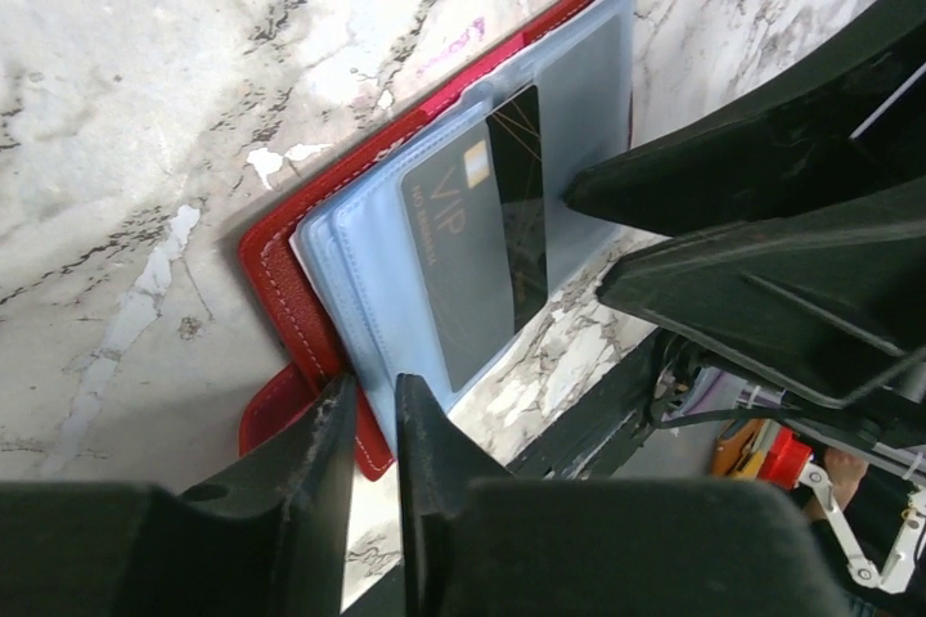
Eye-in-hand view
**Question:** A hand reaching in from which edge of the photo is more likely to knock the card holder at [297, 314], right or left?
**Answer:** left

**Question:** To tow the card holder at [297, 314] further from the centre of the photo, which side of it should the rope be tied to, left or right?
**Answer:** left

